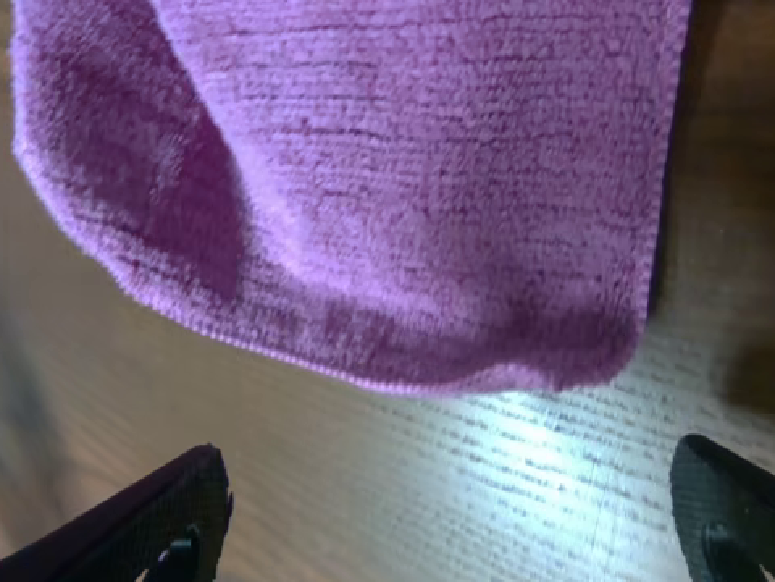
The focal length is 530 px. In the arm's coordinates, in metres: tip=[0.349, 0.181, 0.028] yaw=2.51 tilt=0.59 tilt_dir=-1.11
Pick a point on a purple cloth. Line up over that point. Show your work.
Purple cloth: pixel (351, 175)
Where the gripper would land: (521, 407)
Gap right in the image ~ -0.039 m
Gap up in the image ~ 0.056 m
Image right, in the arm's axes = (cos(yaw), sin(yaw)) = (cos(2.51), sin(2.51)) = (-0.807, 0.590)
Image up, in the arm's axes = (-sin(yaw), cos(yaw)) = (-0.590, -0.807)
Move = gap right * image right + gap up * image up = -0.039 * (-0.807, 0.590) + 0.056 * (-0.590, -0.807) = (-0.002, -0.068) m
Goal = tip + move = (0.349, 0.181) + (-0.002, -0.068) = (0.347, 0.113) m
Distance to move = sqrt((-0.002)**2 + (-0.068)**2) = 0.068 m
Already lined up (within 0.02 m)? 0.068 >= 0.02, so no
